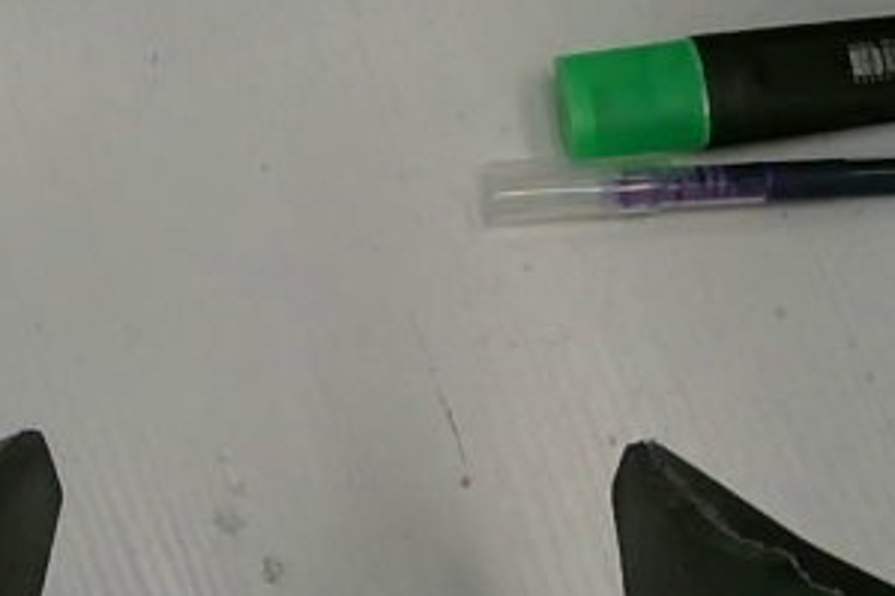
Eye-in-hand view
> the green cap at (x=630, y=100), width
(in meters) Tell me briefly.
The green cap at (x=630, y=100) measures 0.033 m across.
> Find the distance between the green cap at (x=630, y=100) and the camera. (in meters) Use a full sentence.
The z-distance from the camera to the green cap at (x=630, y=100) is 0.269 m.
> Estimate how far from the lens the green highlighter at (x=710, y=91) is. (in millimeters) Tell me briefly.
The green highlighter at (x=710, y=91) sits 269 mm from the camera.
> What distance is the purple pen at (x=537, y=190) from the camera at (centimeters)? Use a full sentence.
From the viewpoint of this photo, the purple pen at (x=537, y=190) is 27.3 cm away.
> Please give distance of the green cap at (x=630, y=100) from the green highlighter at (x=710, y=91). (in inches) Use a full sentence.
The 3D distance between the green cap at (x=630, y=100) and the green highlighter at (x=710, y=91) comes to 0.7 in.
